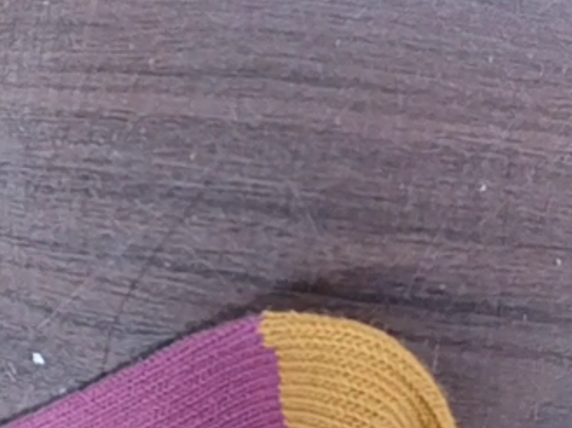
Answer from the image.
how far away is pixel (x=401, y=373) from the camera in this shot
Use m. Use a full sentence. The distance between the lens and pixel (x=401, y=373) is 0.086 meters.
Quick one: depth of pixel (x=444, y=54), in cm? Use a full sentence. From the viewpoint of this photo, pixel (x=444, y=54) is 10.2 centimeters away.
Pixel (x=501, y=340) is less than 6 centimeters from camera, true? No
